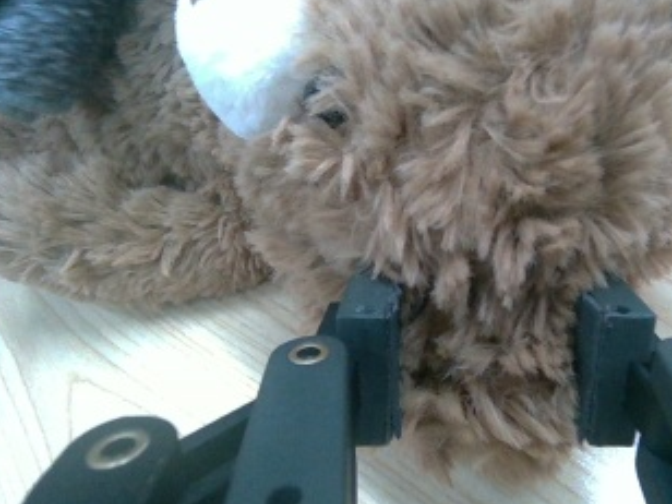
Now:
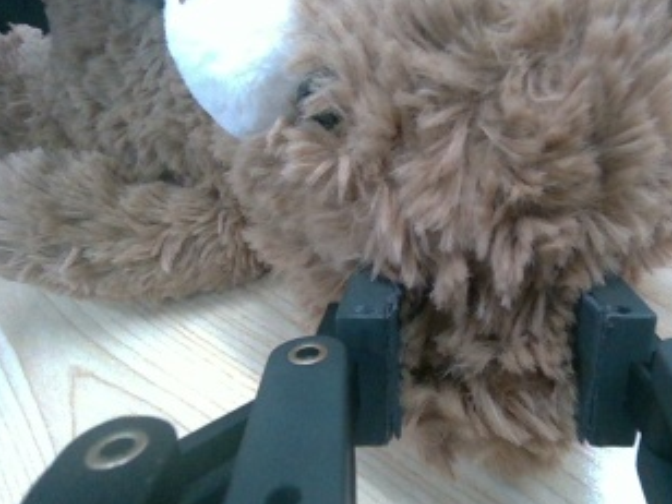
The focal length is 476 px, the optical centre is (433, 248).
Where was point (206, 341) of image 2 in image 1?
[204, 348]
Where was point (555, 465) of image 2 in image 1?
[554, 473]
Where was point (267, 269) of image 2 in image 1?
[266, 275]
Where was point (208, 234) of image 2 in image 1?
[208, 239]
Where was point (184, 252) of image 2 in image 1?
[184, 256]
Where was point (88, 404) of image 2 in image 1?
[85, 411]
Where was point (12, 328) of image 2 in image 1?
[10, 333]
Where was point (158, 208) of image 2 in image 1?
[159, 212]
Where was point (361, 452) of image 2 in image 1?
[360, 456]
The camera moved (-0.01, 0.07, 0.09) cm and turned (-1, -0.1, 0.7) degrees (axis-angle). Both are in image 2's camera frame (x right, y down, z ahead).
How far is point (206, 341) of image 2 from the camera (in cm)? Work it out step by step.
Same point in image 1: (204, 348)
Lens distortion: small
Without the rotation = (204, 348) rotated by (1, 0.1, -0.7) degrees = (207, 342)
Parallax in x = 207 - 206 = 1 px, too small to triangulate
Estimated depth ≈ 16.2 cm
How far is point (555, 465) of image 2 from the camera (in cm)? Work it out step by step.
Same point in image 1: (554, 473)
Lens distortion: small
Without the rotation = (554, 473) rotated by (1, 0.1, -0.7) degrees = (557, 462)
Parallax in y = 462 - 465 = -3 px, too small to triangulate
Estimated depth ≈ 10.5 cm
